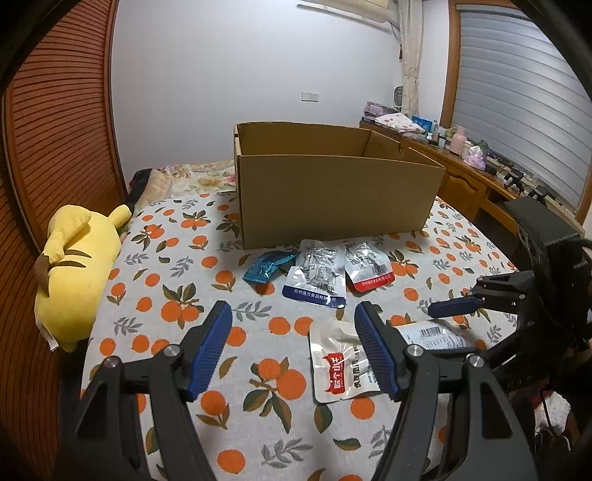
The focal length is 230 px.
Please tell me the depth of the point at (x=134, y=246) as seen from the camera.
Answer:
Approximately 269 millimeters.
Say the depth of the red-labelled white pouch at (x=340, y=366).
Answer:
About 173 millimeters from the camera.
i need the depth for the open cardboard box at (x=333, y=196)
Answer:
264 millimeters or so.
